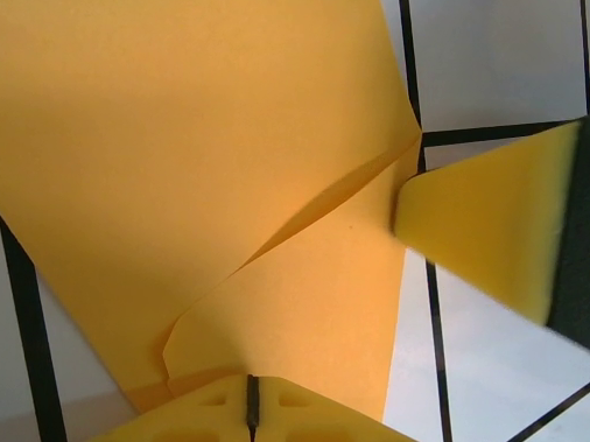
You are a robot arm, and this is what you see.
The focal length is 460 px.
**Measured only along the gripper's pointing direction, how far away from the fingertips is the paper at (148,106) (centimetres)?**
The approach depth from the fingertips to the paper at (148,106) is about 1.8cm.

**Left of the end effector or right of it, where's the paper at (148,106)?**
With the gripper as reference, the paper at (148,106) sits to the left.

